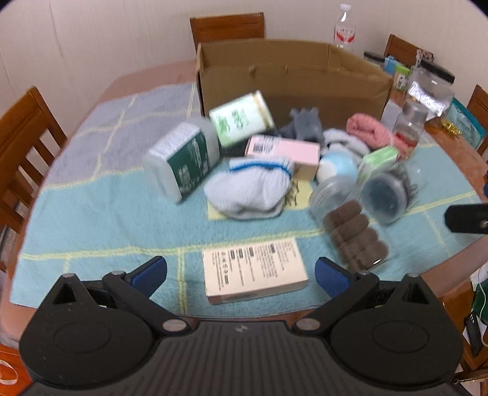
required jaw opening for the sock at [253, 190] = 0.085 m
the big brown cardboard box at [297, 75] depth value = 0.247 m
the sock at [253, 190] camera range = 0.209 m
dist the sock at [253, 190] to the big brown cardboard box at [297, 75] = 0.167 m
